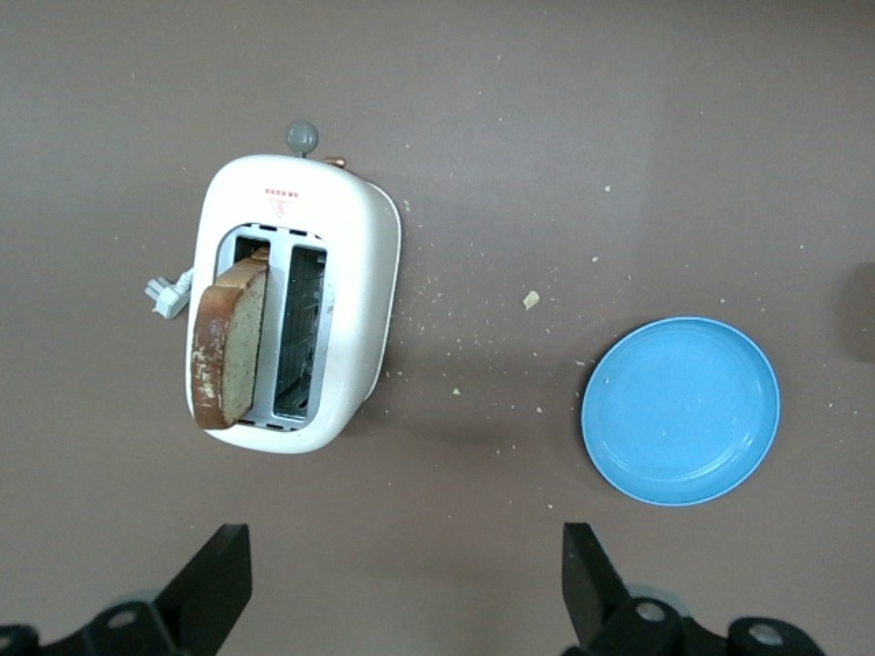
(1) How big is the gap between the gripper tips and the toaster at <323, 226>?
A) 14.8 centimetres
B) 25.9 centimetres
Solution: B
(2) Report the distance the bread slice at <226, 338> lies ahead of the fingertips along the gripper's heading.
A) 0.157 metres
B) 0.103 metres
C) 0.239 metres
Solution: A
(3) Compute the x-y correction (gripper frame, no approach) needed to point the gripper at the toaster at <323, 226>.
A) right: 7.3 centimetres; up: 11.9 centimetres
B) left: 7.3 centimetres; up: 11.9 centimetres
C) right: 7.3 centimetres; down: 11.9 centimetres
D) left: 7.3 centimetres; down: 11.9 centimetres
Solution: B
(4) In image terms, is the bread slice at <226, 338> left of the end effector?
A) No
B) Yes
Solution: B
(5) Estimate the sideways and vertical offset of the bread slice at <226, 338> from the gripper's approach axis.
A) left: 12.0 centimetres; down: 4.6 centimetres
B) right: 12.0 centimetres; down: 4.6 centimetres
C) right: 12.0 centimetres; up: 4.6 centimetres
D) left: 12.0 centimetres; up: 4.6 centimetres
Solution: D
